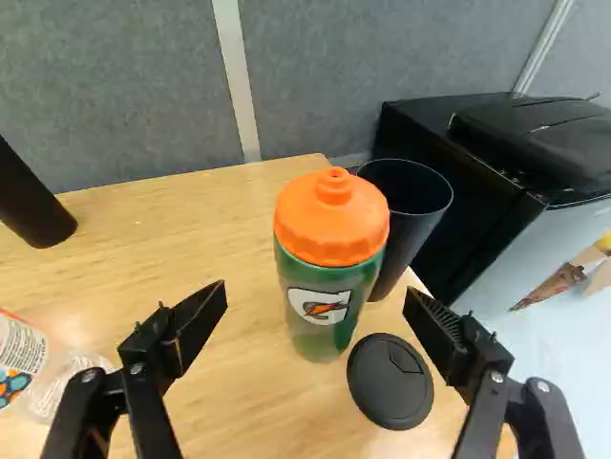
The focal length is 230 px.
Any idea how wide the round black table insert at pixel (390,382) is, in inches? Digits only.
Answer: 3.5
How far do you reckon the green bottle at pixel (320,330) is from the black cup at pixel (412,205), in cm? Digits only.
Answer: 16.8
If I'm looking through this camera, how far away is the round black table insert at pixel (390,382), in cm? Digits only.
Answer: 23.7
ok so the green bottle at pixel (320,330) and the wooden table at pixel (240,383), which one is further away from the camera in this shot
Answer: wooden table
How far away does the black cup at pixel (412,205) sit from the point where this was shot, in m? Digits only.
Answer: 0.253
